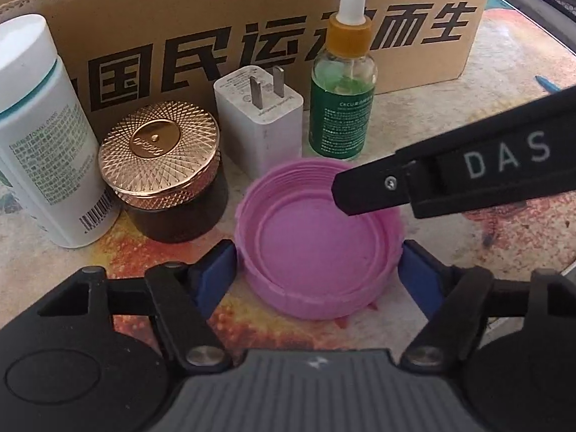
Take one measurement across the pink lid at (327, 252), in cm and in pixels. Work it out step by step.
Actual size ~ 6.9 cm
Opposite edges: (252, 183), (376, 297)
Size in pixels = sqrt((376 - 252)**2 + (297 - 183)**2) = 168 px
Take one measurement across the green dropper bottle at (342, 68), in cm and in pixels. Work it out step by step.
Actual size ~ 3.2 cm
Opposite edges: (313, 64), (377, 73)
Size in pixels = sqrt((377 - 313)**2 + (73 - 64)**2) = 65 px
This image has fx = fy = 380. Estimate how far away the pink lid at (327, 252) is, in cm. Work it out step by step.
Distance from the camera = focal length * actual size / size in pixels = 380 * 6.9 / 168 = 15.6 cm
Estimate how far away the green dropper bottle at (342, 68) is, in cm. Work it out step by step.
Distance from the camera = focal length * actual size / size in pixels = 380 * 3.2 / 65 = 18.7 cm
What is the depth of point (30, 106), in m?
0.109
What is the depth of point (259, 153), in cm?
17.8
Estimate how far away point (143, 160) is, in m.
0.149
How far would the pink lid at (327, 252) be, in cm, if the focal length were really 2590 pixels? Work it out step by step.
Distance from the camera = focal length * actual size / size in pixels = 2590 * 6.9 / 168 = 106.4 cm
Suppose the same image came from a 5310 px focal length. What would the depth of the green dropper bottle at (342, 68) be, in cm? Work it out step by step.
Distance from the camera = focal length * actual size / size in pixels = 5310 * 3.2 / 65 = 261.4 cm
